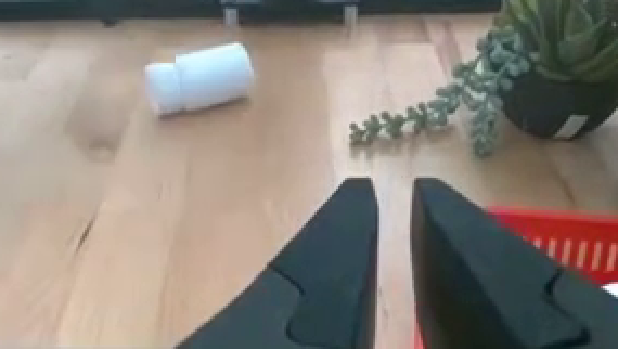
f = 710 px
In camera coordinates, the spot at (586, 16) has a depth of 409 millimetres.
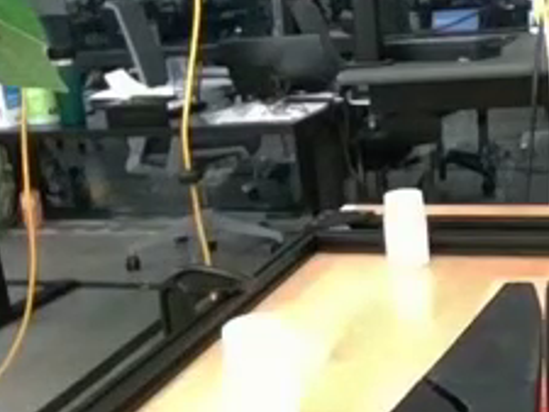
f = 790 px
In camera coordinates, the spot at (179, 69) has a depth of 3095 millimetres.
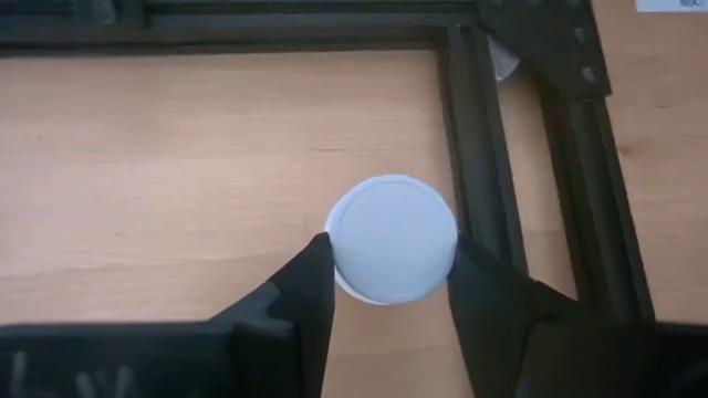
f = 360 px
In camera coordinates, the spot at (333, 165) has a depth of 171 millimetres.
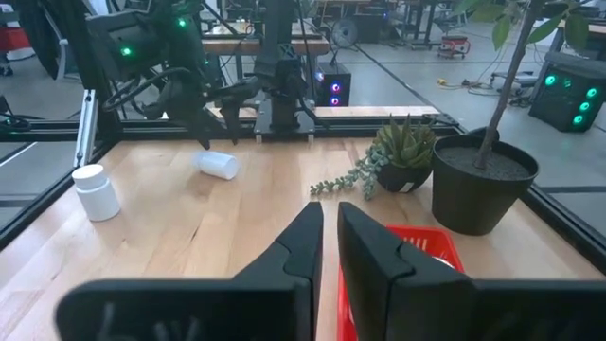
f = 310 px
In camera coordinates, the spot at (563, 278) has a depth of 342 millimetres.
